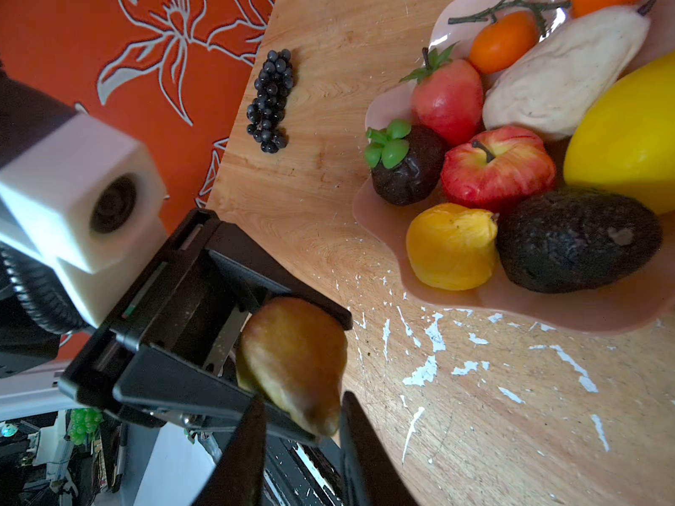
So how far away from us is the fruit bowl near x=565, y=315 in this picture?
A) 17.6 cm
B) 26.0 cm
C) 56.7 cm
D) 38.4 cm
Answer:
A)
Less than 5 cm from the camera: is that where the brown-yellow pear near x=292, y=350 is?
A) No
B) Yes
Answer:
A)
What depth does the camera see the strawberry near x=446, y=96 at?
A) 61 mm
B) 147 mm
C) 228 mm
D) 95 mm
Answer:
C)
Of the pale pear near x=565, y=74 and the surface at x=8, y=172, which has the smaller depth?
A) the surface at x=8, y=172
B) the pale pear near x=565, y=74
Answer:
A)
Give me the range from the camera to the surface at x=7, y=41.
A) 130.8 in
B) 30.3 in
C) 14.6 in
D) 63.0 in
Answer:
C)
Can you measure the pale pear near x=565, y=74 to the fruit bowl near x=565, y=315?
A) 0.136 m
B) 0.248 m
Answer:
A)
